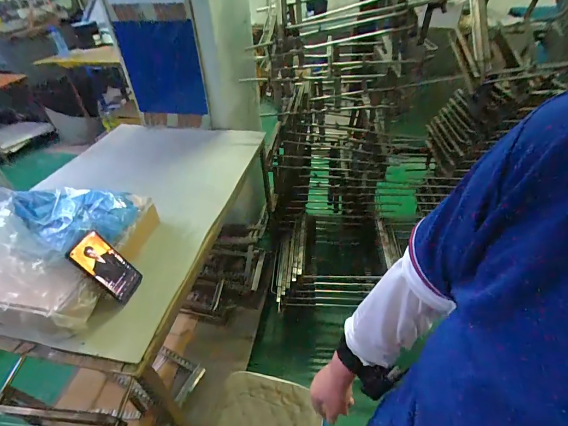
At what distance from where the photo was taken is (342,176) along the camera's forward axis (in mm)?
1631

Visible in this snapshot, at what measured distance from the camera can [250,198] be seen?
1.60m

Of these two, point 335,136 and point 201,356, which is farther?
point 335,136

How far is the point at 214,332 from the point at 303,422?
0.69 meters

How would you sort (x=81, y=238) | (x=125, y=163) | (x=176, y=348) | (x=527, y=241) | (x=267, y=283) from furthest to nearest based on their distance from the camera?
(x=267, y=283), (x=125, y=163), (x=176, y=348), (x=81, y=238), (x=527, y=241)

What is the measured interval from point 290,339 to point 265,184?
722 millimetres

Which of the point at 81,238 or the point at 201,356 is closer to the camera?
the point at 81,238

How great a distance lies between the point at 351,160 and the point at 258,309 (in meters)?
0.84

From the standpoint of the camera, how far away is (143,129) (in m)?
1.38

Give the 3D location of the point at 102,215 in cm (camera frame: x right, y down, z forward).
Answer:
(-39.9, 0.5, 71.3)

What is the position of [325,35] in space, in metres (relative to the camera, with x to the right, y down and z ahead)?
(0.175, -0.745, 1.362)

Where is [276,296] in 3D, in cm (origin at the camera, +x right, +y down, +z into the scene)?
(-3.3, 37.4, 146.0)

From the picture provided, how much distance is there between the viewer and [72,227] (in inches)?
26.25

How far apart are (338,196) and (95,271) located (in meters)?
1.24

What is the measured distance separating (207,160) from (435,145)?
4.069 feet

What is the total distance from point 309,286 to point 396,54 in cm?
103.7

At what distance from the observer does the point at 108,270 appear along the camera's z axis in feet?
2.28

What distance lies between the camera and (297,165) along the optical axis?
5.473 feet

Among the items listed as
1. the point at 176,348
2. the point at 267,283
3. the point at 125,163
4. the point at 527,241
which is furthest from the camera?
the point at 267,283

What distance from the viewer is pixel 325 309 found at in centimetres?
142.3

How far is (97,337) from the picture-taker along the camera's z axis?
647 mm

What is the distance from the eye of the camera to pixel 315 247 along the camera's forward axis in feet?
5.84

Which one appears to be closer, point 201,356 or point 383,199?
point 201,356
